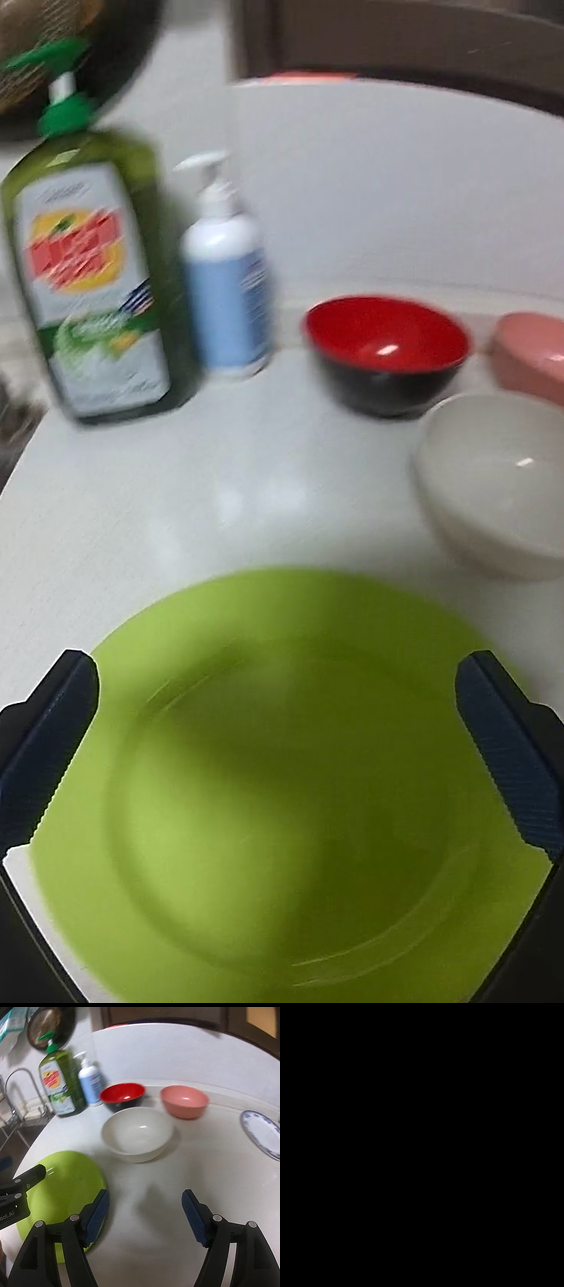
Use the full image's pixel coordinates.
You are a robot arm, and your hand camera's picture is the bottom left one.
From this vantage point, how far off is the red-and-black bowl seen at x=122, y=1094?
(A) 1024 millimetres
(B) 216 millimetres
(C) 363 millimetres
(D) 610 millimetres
C

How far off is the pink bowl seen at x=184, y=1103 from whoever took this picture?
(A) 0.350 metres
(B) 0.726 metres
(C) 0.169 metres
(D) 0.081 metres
A

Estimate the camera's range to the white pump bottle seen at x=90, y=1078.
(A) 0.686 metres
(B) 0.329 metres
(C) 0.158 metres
B

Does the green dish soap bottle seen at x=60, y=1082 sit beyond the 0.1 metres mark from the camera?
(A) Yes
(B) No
A

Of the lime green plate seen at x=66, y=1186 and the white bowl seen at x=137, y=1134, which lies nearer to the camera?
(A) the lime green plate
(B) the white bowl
A

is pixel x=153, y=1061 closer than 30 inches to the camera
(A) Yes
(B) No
A

